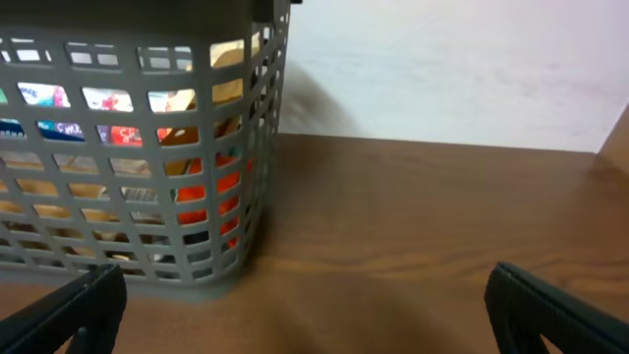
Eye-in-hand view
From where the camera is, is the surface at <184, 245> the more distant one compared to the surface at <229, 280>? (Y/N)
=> N.
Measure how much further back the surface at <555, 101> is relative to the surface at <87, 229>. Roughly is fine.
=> 34 centimetres.
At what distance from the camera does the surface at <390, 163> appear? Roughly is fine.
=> 56 centimetres.
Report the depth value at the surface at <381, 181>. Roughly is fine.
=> 51 centimetres.
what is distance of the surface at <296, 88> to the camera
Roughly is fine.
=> 60 centimetres.
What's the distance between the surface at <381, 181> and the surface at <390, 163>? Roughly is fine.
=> 6 centimetres.
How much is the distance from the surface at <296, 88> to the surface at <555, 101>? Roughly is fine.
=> 48 centimetres.
